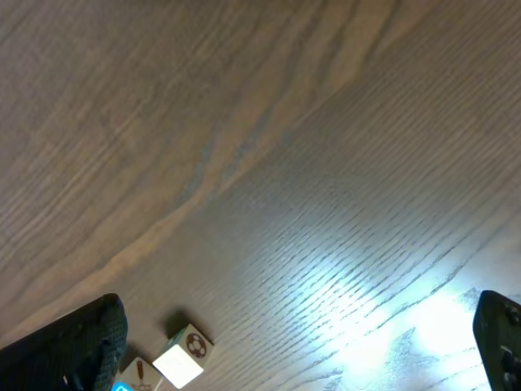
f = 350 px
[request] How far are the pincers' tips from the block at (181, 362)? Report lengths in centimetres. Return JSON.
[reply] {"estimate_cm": 22.2}
